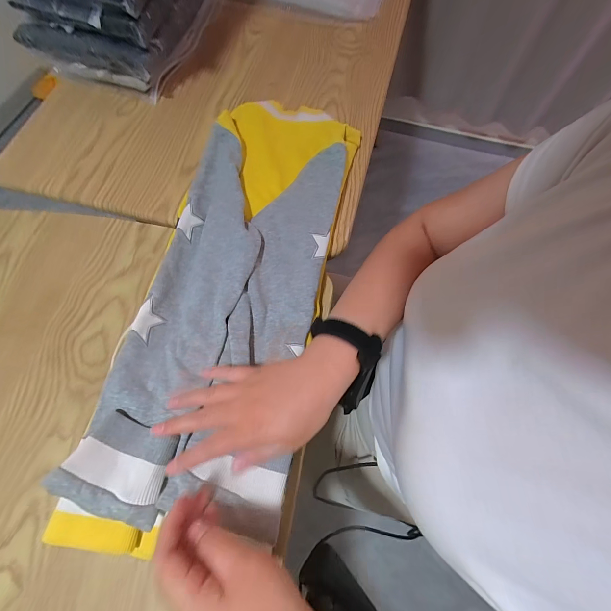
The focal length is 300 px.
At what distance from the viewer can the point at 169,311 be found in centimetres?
36.9

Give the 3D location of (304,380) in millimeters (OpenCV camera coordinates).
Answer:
(-1, 66, 263)

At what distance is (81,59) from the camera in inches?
19.58

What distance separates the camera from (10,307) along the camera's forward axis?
1.305 feet

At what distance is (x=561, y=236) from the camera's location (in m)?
0.18

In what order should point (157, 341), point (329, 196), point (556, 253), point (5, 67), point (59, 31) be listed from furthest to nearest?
1. point (5, 67)
2. point (59, 31)
3. point (329, 196)
4. point (157, 341)
5. point (556, 253)

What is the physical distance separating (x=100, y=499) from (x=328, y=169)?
456mm

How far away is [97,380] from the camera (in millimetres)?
365

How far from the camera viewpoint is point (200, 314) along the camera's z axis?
0.36 metres

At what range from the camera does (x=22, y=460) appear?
0.34 meters

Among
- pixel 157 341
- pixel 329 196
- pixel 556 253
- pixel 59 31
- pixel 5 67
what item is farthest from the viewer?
pixel 5 67

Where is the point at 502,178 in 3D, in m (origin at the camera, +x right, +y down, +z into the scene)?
(0.174, -0.112, 0.261)

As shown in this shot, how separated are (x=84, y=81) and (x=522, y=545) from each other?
0.82 m

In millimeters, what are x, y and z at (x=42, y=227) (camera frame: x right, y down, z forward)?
(-390, -116, 438)

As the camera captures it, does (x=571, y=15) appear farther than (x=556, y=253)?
Yes

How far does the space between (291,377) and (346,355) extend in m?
0.05

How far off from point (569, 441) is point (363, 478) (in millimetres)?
365

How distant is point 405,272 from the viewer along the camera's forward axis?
0.993 ft

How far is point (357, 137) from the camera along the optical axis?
46.4cm

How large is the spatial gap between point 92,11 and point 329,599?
75.3cm

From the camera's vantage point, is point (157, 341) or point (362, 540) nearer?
point (157, 341)

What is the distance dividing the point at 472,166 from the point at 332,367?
1.61 m

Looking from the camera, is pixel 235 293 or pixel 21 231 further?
pixel 21 231
